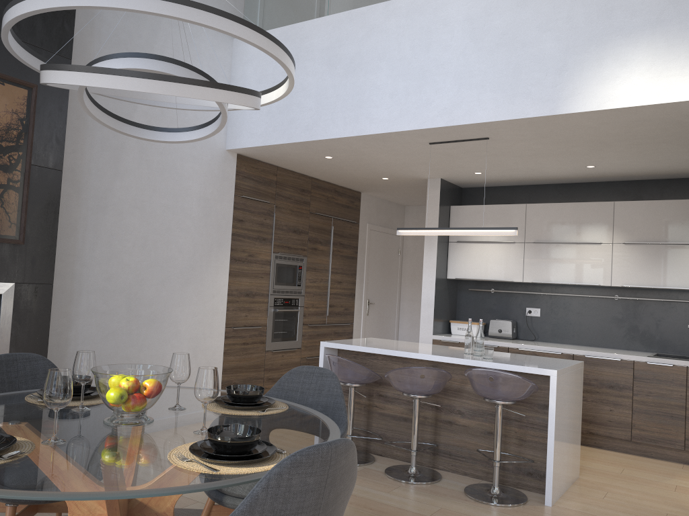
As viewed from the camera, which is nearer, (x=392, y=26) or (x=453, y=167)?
(x=392, y=26)

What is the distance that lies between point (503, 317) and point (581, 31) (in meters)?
3.33

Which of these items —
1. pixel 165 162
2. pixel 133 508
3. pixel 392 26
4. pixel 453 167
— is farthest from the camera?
pixel 453 167

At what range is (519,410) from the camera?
161 inches

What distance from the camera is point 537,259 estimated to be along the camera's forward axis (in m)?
5.95

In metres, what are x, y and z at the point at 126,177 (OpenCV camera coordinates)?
(-1.69, -0.62, 4.63)

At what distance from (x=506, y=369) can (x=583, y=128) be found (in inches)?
69.4

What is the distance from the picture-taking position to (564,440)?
3.99 metres

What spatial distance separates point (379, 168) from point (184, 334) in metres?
2.48

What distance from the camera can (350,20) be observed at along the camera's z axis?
485 cm

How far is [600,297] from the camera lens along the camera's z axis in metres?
5.86

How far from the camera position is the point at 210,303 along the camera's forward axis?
5.40 m

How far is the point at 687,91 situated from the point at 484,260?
2989mm

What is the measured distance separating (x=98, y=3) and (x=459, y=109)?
301 centimetres

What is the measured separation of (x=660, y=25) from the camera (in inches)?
141

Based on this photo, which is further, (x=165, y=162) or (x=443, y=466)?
(x=165, y=162)

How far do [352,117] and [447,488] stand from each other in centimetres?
284

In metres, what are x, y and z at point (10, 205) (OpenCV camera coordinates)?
(-2.00, -0.32, 3.57)

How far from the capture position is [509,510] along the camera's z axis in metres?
3.63

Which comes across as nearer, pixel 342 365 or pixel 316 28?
pixel 342 365

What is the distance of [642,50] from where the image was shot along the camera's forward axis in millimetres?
3633

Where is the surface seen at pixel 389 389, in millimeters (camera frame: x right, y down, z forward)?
(347, 1022, 4634)

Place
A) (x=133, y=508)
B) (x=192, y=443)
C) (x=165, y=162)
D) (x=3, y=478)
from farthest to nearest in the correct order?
(x=165, y=162), (x=133, y=508), (x=192, y=443), (x=3, y=478)
